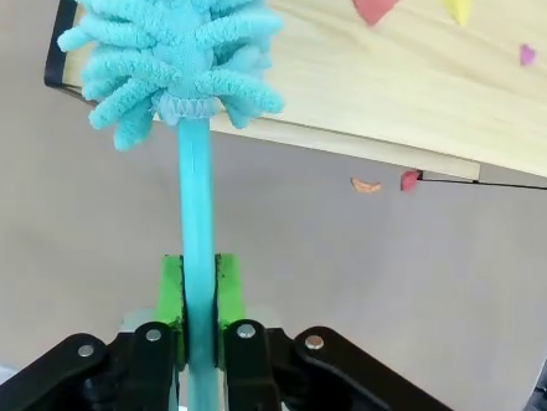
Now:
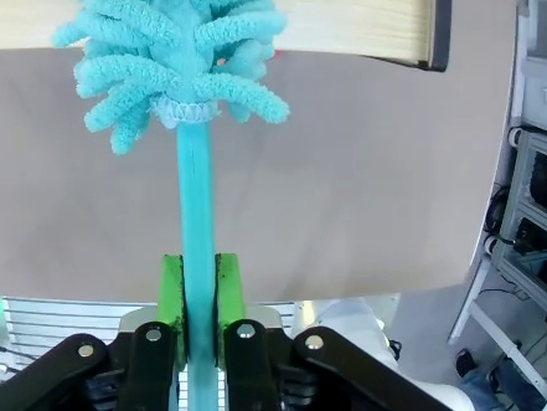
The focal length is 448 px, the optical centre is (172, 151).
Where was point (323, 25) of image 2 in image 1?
[536, 155]
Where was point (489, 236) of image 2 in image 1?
hidden
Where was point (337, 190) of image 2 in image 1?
[436, 319]
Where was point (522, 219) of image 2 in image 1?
out of view
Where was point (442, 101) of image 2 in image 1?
[529, 242]
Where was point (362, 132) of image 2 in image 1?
[464, 267]
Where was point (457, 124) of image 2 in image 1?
[538, 264]
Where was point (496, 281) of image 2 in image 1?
out of view
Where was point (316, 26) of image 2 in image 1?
[533, 156]
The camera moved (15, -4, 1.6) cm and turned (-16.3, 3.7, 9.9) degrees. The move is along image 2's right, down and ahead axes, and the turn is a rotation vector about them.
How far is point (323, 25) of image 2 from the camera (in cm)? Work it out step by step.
In image 1: (536, 155)
Lens distortion: too large to triangulate
Depth by eye ≈ 22.5 cm
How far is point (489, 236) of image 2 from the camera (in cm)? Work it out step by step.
In image 1: hidden, so can't triangulate
Depth by eye ≈ 159.4 cm
